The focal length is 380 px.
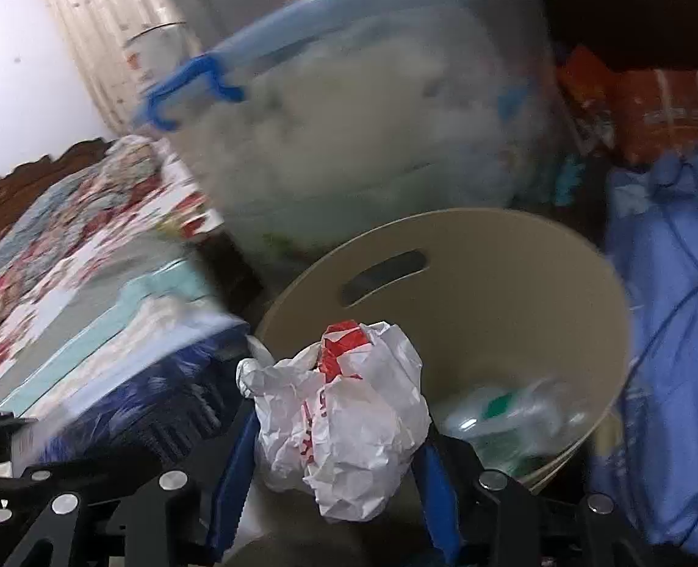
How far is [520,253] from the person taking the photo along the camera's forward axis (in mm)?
248

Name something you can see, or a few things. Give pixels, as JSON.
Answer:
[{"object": "clear bottle", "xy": [508, 410]}]

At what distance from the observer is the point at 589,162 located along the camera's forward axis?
0.68 metres

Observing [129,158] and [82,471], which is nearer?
[82,471]

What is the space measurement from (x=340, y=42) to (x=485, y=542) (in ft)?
0.93

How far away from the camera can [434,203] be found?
308 millimetres

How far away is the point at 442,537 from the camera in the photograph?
66mm

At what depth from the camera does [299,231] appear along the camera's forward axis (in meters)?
0.42

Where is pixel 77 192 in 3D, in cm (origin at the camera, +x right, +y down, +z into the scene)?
(-139.5, -51.7, 155.2)

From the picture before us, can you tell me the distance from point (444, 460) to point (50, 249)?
163.5 centimetres

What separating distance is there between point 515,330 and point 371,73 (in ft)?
0.70

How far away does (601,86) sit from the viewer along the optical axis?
67.2cm

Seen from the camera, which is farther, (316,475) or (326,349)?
(326,349)

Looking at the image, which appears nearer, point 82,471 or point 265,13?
point 82,471

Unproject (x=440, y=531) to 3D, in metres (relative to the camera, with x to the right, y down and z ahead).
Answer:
(0.021, 0.054, 0.068)

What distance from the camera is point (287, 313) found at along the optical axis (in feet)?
0.84

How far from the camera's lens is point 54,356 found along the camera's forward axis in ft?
1.13

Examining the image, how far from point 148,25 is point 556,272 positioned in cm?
172.9
